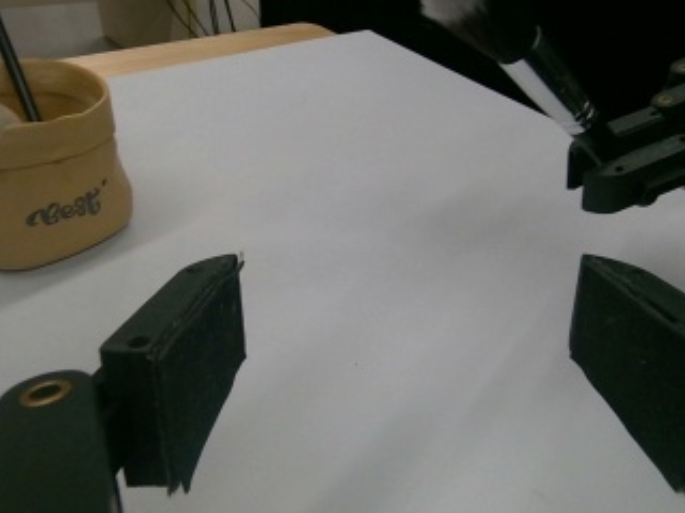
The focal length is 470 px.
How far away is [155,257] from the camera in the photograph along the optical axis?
258mm

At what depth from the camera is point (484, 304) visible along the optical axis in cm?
26.9

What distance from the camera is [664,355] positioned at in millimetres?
70

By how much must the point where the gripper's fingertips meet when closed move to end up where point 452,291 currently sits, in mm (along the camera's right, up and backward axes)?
(51, -13, -160)

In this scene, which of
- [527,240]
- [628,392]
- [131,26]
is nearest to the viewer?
[628,392]

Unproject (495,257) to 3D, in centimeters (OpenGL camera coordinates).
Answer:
(10.1, -0.1, -30.3)

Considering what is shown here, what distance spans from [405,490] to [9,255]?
0.209 meters

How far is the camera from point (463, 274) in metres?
0.286

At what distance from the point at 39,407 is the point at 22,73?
0.768 feet

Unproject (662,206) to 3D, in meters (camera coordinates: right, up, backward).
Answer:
(0.274, 0.043, -0.386)

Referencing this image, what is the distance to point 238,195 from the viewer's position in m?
0.309

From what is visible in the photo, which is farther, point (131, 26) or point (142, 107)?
point (131, 26)

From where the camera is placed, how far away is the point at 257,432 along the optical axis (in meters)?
0.194

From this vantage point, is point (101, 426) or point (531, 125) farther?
point (531, 125)

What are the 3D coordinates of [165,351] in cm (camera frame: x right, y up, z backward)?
(-2.5, -1.3, -6.7)

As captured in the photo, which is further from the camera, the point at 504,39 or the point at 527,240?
the point at 527,240

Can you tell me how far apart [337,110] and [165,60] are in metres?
0.198

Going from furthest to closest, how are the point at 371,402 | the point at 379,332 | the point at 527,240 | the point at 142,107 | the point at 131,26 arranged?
the point at 131,26 → the point at 142,107 → the point at 527,240 → the point at 379,332 → the point at 371,402

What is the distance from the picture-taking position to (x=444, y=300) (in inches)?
10.53

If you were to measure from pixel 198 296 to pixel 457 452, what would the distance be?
0.163 m

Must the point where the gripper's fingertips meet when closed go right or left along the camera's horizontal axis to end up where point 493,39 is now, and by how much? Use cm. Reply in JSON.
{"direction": "right", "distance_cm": 2.7}

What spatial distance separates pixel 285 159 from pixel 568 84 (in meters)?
0.234

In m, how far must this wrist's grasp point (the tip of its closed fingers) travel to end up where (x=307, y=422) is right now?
0.113

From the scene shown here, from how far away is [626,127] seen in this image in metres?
0.186

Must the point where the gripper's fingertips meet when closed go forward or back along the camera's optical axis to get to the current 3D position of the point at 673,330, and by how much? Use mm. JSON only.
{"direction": "back", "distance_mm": 45}

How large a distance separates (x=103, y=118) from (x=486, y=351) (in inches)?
8.78

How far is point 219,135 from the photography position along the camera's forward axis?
0.360m
